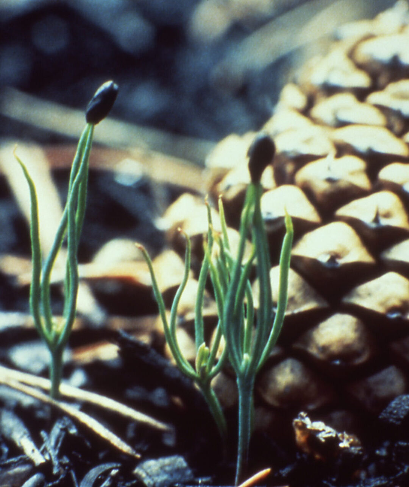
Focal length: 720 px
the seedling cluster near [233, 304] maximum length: 38 mm
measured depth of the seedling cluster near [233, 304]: 73 mm
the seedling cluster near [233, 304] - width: 14 mm
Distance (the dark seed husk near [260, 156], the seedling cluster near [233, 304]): 16 mm
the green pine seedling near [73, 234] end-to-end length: 37 mm
